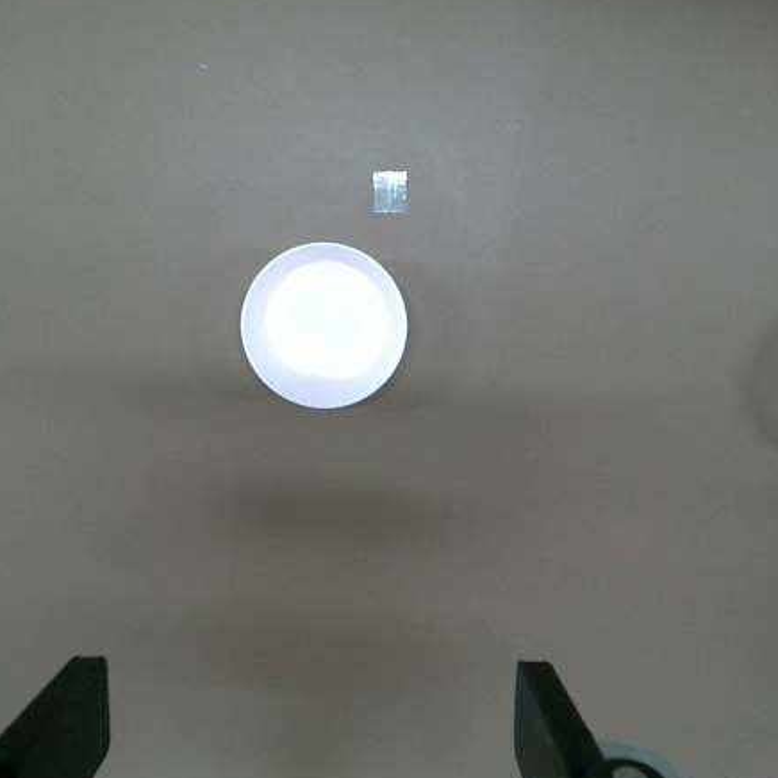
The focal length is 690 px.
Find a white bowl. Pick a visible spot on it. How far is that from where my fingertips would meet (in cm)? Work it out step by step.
Where the fingertips would meet: at (315, 674), depth ≈ 16.4 cm
White bowl: at (323, 307), depth ≈ 53.2 cm
Forward = object depth − fingertip depth = 53.2 − 16.4 = 36.8 cm
Right of the fingertips ≈ -1.7 cm
Down from the fingertips ≈ -14.3 cm
Total distance = √(forward² + right² + down²) = √(36.8² + (-1.7)² + (-14.3)²) = 39.5 cm
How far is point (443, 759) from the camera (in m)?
0.62
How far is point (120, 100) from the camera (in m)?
0.50
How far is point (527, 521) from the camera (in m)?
0.57
